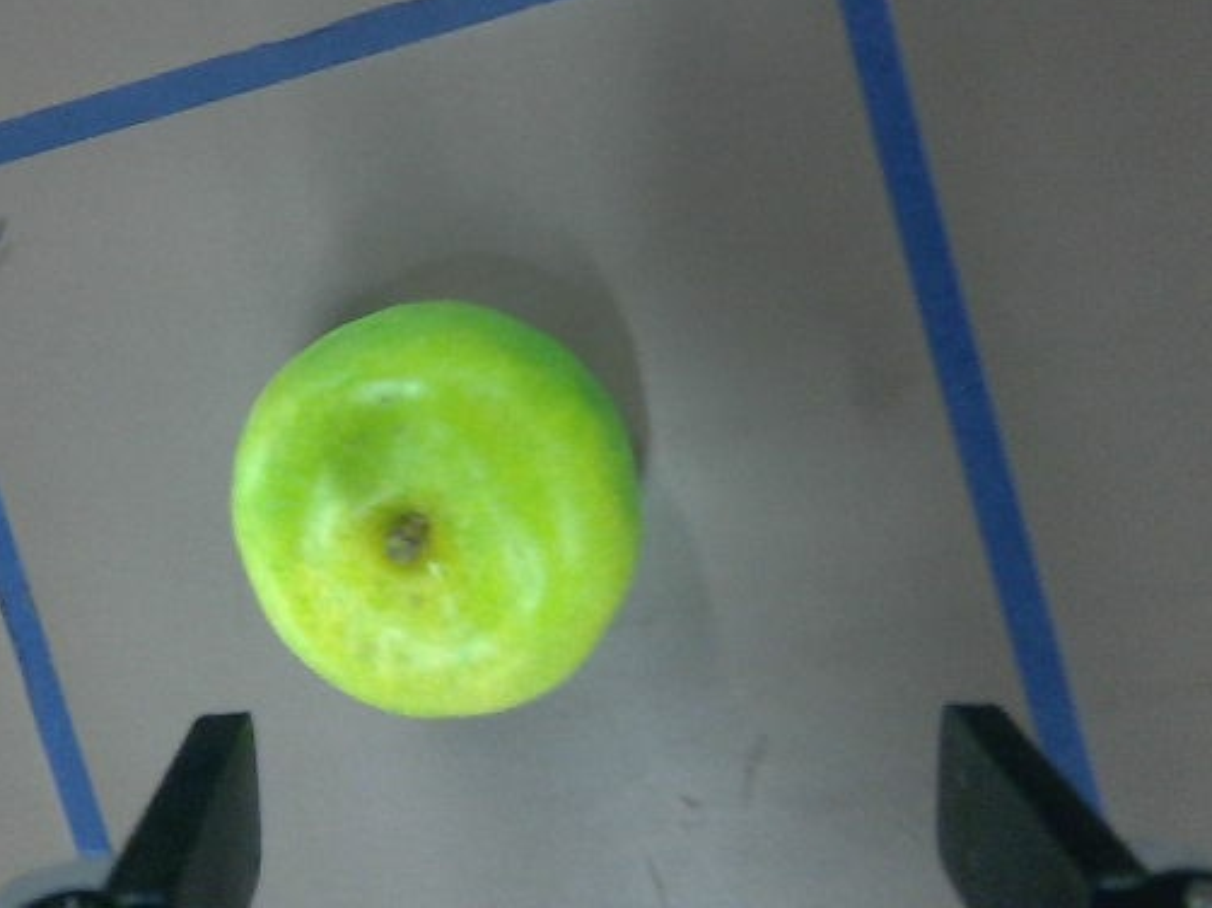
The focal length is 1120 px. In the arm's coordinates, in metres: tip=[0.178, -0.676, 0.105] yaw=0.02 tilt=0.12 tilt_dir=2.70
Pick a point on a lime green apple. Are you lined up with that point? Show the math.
Lime green apple: pixel (435, 508)
Spot straight below the gripper: (602, 608)
Error right in the image: about -0.031 m
Error up in the image: about 0.022 m
Image right, in the arm's axes = (cos(yaw), sin(yaw)) = (cos(0.02), sin(0.02)) = (1.000, 0.020)
Image up, in the arm's axes = (-sin(yaw), cos(yaw)) = (-0.020, 1.000)
Move = error right * image right + error up * image up = -0.031 * (1.000, 0.020) + 0.022 * (-0.020, 1.000) = (-0.031, 0.021) m
Target = tip + move = (0.178, -0.676) + (-0.031, 0.021) = (0.147, -0.655) m
Distance to move = sqrt((-0.031)^2 + 0.021^2) = 0.037 m
Lined up (within 0.02 m)? 0.037 >= 0.02, so no
